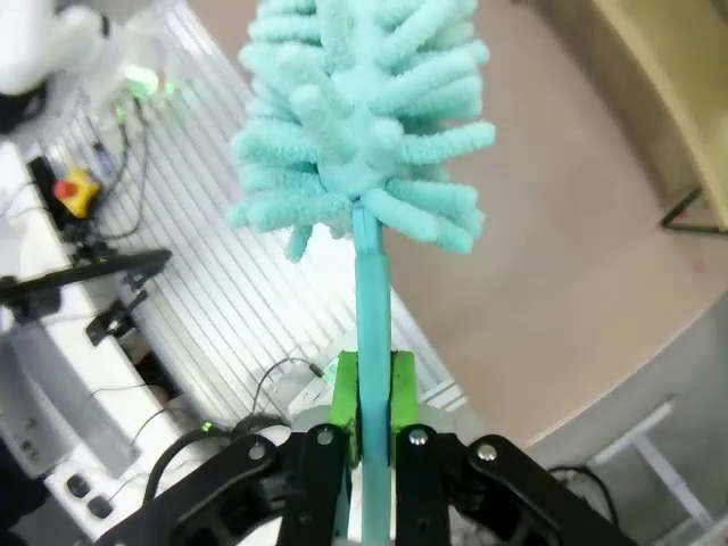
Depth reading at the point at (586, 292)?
21.1 inches

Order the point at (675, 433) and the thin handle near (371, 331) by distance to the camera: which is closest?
the thin handle near (371, 331)

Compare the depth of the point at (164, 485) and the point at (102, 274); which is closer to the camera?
the point at (102, 274)

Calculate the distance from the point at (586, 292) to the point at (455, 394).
12.4 inches

